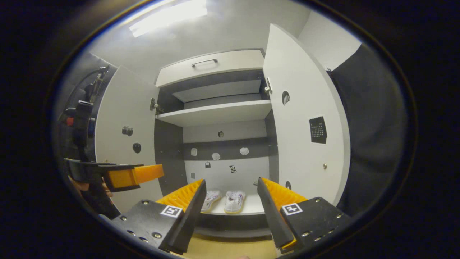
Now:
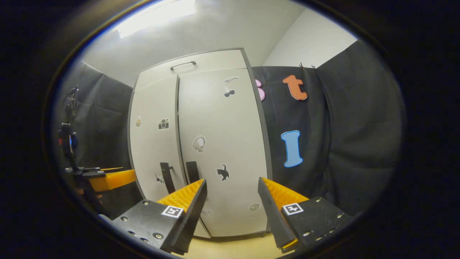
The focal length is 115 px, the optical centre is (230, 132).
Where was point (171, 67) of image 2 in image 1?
[193, 64]
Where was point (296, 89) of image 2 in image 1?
hidden
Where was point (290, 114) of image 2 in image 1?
hidden
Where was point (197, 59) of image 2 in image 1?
[218, 57]
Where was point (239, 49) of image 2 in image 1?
[259, 49]
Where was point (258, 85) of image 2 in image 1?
hidden
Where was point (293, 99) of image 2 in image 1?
hidden
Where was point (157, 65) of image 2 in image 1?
[178, 62]
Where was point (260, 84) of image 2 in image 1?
hidden
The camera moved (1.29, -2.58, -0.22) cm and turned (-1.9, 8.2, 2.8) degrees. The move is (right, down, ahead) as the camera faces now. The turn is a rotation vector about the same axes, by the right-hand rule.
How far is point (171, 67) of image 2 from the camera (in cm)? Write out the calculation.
Match in image 1: (193, 64)
Lens distortion: too large to triangulate
Depth by eye: about 35.7 cm
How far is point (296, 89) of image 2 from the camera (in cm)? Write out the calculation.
Match in image 1: hidden, so can't triangulate
Depth by eye: about 72.9 cm
